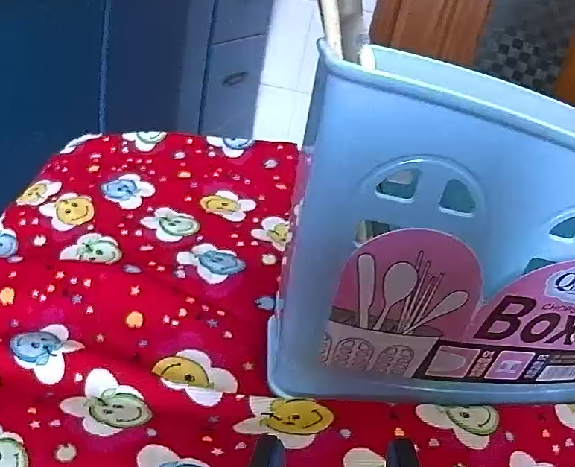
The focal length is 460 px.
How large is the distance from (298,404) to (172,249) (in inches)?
5.20

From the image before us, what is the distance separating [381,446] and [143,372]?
0.106 m

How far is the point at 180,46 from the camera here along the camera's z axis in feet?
2.845

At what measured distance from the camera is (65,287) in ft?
0.734

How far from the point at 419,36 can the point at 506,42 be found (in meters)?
0.246

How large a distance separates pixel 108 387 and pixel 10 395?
0.046m

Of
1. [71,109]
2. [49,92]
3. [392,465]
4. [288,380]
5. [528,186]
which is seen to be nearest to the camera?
[392,465]

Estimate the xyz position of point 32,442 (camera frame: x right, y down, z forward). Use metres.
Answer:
(-0.098, 0.071, 0.140)

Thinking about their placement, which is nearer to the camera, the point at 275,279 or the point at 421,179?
the point at 421,179

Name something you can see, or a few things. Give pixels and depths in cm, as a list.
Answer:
- blue utensil box (468, 260): 14.2 cm

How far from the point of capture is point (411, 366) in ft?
0.563

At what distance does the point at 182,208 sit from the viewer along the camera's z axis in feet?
1.029

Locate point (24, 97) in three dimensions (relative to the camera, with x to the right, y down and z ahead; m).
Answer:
(-0.340, -0.192, 0.511)

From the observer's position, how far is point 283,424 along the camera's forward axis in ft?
0.548

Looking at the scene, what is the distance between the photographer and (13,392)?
166 millimetres

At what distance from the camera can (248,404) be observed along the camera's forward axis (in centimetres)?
18.0

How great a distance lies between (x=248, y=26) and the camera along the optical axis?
115.6 centimetres

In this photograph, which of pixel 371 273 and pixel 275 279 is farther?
pixel 275 279
